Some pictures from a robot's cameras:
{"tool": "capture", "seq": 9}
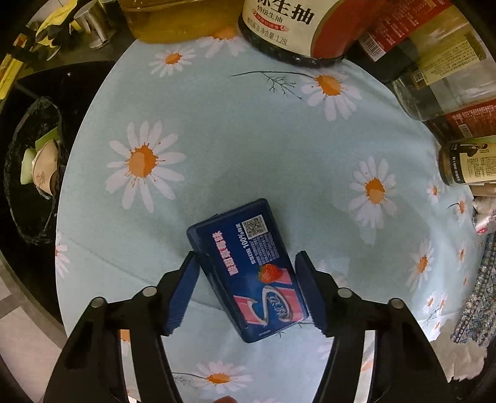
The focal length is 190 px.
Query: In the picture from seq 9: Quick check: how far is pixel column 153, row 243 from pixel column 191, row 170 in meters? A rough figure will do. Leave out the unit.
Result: 0.06
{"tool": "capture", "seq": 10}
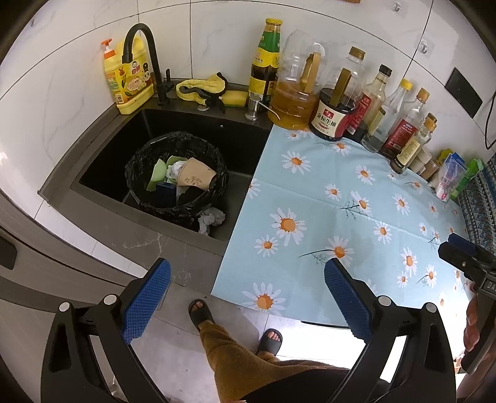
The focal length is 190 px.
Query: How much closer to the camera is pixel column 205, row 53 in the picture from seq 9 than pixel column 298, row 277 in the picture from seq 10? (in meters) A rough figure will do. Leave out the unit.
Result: 0.17
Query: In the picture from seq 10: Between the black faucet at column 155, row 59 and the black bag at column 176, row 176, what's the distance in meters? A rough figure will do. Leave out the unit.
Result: 0.34
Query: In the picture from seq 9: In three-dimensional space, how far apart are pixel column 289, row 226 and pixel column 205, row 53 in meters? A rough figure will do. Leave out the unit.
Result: 0.15
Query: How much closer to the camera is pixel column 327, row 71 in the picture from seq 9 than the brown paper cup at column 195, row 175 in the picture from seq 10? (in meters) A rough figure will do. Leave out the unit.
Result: 0.31
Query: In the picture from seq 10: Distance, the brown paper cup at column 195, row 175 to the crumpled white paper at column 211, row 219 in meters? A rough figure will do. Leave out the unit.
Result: 0.11
